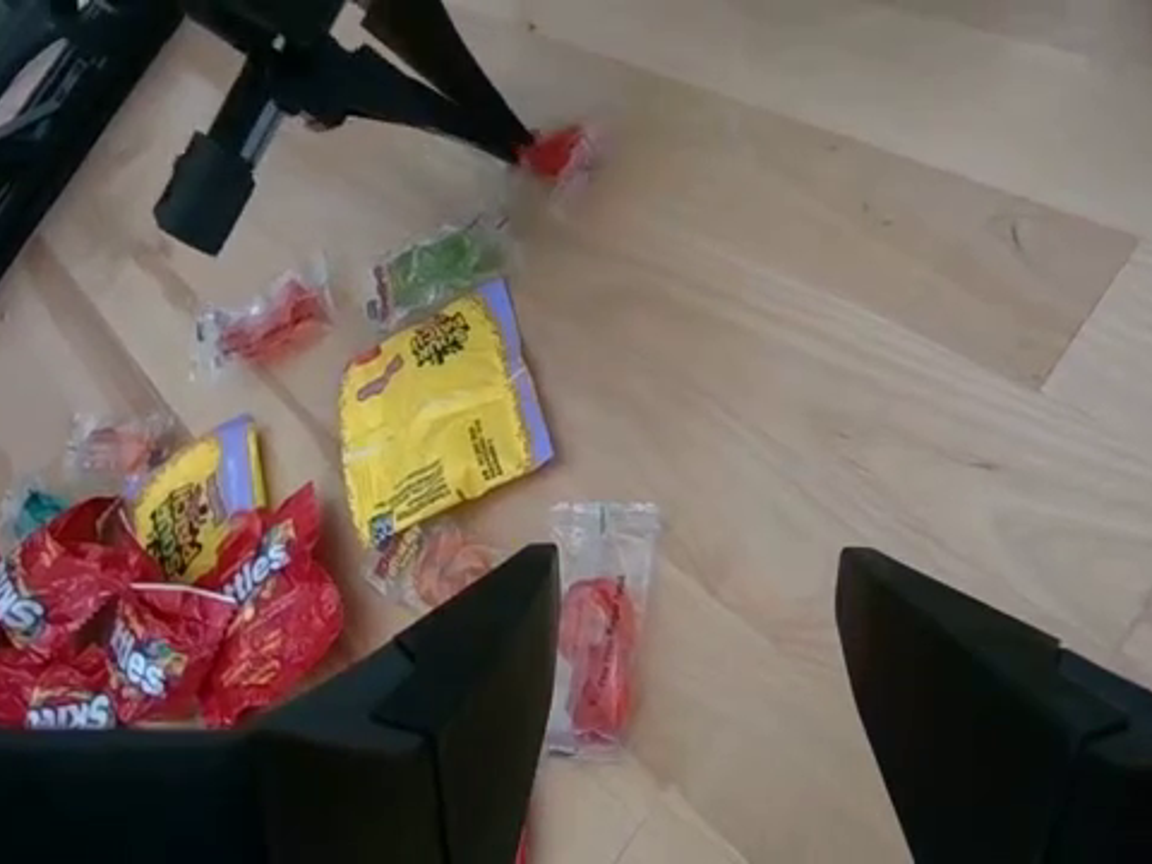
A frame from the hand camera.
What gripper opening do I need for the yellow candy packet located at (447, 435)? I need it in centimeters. Just about 7.6 centimeters.
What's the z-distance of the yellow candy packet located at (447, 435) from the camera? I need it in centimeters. About 26.5 centimeters from the camera.
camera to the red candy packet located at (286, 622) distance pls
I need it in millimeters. About 271 millimeters.
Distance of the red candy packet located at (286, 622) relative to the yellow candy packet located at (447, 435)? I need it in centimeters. Around 8.8 centimeters, point to point.
